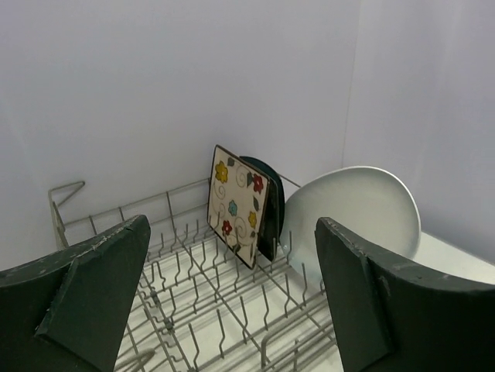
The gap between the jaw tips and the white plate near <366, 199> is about 40.0 cm.
